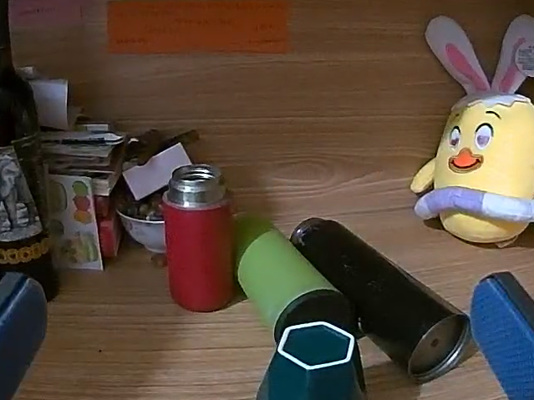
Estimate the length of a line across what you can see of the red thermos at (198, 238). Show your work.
Real size ~ 6.1 cm
Opposite edges: (165, 241), (234, 235)
Size in the image = sqrt((234 - 165)**2 + (241 - 235)**2) = 69 px
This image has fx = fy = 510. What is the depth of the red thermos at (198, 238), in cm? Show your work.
Distance from the camera = focal length * real size / size in the image = 510 * 6.1 / 69 = 45.1 cm
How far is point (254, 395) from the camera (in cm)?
34.6
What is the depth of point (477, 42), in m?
0.636
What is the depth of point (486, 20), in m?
0.630
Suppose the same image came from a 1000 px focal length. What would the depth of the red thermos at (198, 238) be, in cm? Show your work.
Distance from the camera = focal length * real size / size in the image = 1000 * 6.1 / 69 = 88.4 cm
